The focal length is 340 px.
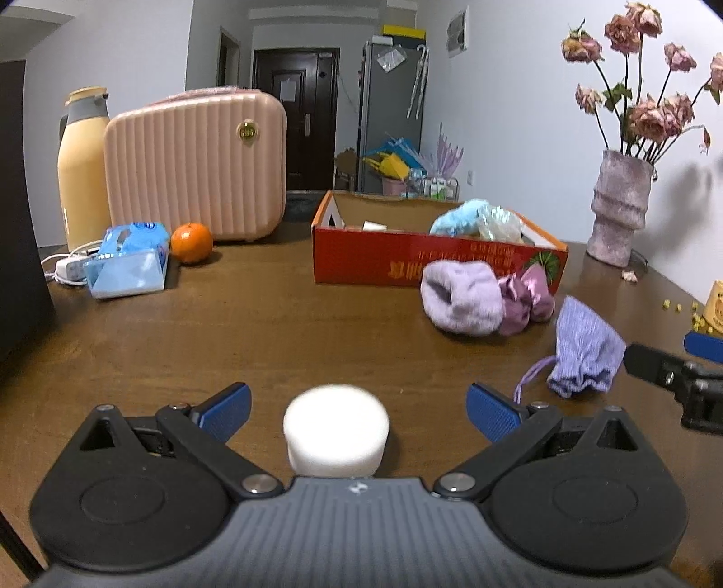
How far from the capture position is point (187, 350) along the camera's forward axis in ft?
0.891

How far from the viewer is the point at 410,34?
7.761 ft

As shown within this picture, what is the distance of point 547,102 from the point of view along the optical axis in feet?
3.296

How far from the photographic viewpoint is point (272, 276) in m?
0.412

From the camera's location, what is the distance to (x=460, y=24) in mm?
1607

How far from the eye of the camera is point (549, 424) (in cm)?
8.1

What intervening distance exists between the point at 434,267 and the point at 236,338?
0.199 m

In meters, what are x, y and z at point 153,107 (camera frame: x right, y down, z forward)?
(-0.310, -0.291, 0.376)

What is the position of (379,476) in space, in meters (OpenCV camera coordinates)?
(0.011, 0.103, 0.181)

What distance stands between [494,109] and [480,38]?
539 millimetres

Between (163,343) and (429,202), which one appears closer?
(163,343)

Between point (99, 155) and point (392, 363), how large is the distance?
57.4cm

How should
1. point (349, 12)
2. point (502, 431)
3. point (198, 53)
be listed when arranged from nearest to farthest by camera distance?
point (502, 431) → point (198, 53) → point (349, 12)

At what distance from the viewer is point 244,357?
0.892 ft

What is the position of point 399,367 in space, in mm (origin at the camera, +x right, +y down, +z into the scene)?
(32, 54, 272)

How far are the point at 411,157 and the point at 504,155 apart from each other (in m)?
1.024

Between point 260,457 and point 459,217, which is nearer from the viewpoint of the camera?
point 260,457

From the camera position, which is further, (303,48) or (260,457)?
(303,48)

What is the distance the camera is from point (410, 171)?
7.411 ft

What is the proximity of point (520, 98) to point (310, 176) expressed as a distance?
3.714 metres

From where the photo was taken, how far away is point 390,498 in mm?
55

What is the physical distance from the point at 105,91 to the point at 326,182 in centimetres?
440.0

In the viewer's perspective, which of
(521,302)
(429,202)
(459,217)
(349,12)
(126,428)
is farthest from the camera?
(349,12)
